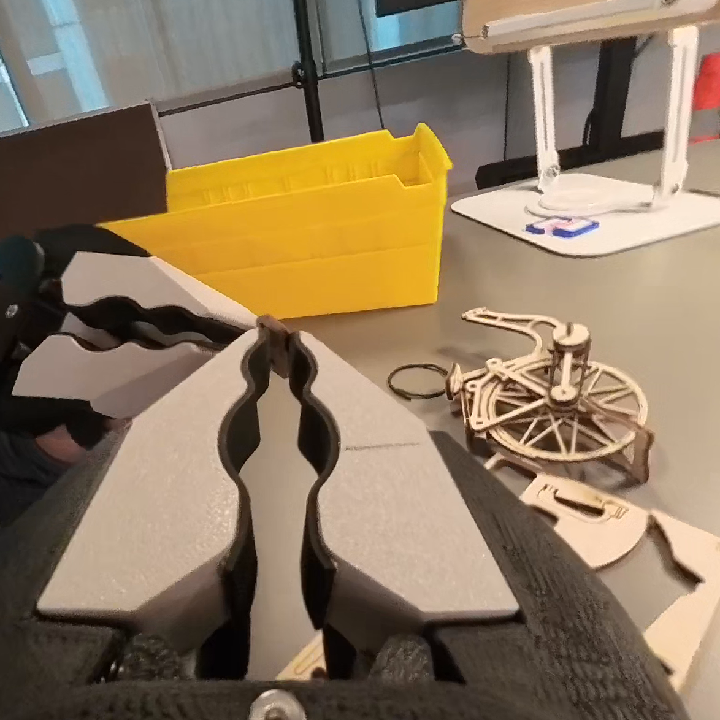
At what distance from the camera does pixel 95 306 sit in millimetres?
173

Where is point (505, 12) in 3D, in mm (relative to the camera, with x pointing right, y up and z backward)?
(132, 336, -525)

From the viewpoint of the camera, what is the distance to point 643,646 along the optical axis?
66 millimetres

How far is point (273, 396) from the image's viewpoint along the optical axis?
312 mm

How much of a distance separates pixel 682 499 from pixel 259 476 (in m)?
0.184

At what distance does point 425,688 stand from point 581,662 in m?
0.021

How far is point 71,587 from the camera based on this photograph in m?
0.060

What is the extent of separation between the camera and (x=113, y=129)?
7.597 feet

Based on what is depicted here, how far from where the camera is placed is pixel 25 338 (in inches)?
7.07

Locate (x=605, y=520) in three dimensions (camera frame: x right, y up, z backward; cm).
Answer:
(9.3, -6.4, -21.1)

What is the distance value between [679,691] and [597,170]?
620 millimetres

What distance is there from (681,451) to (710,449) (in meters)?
0.011

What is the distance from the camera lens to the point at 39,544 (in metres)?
0.065

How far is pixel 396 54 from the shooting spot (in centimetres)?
255.6

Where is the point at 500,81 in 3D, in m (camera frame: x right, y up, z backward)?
(0.665, 1.409, -2.735)

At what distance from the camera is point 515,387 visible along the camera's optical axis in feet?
0.910
